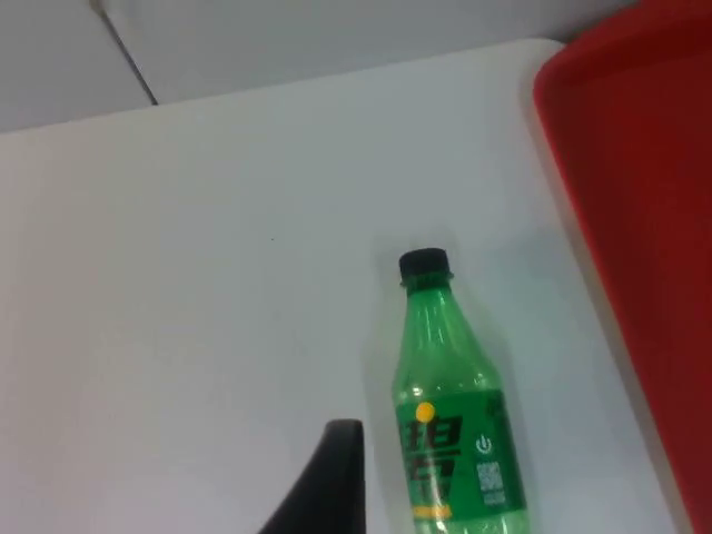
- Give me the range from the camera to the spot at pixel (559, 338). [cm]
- 41.5cm
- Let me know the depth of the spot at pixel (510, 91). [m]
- 0.459m
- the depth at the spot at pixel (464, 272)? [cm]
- 42.6cm
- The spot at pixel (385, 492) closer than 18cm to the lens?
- No
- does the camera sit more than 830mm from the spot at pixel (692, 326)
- No
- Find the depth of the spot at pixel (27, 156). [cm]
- 44.9cm
